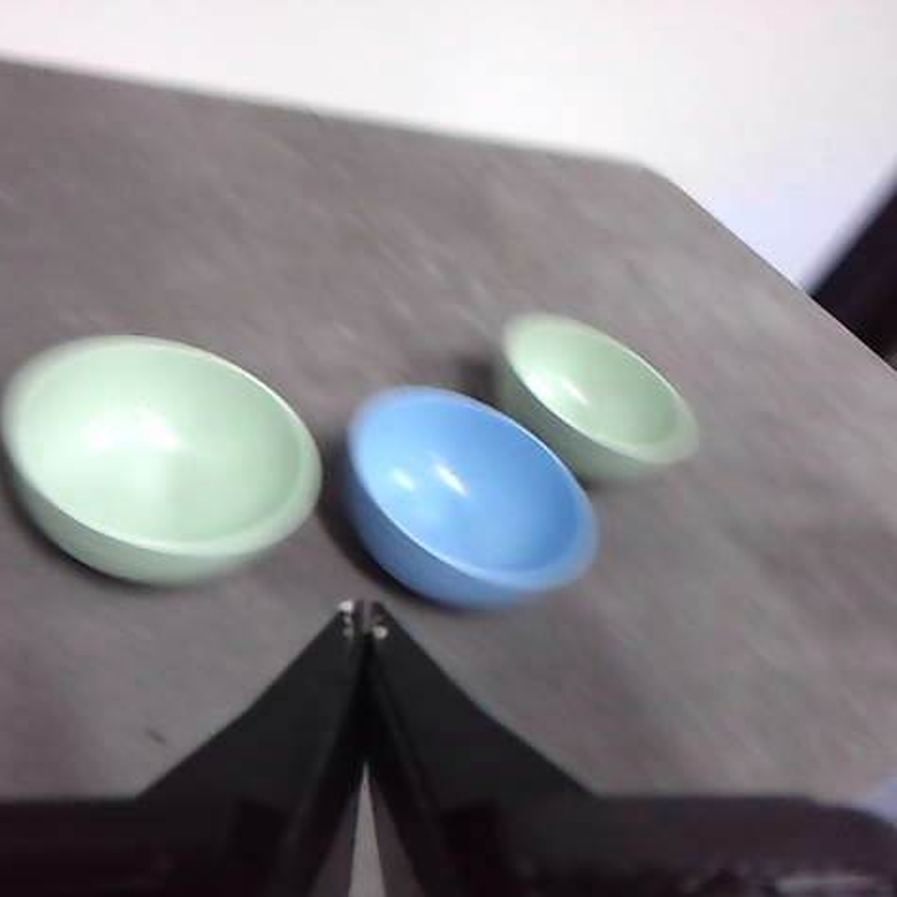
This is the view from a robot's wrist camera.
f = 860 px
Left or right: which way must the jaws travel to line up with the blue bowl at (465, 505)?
right
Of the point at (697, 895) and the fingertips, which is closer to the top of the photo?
the fingertips
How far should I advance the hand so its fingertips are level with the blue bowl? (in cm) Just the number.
35.7
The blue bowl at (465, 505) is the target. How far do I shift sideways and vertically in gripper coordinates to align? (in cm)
right by 6.2 / down by 13.5
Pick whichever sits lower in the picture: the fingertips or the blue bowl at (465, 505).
the fingertips
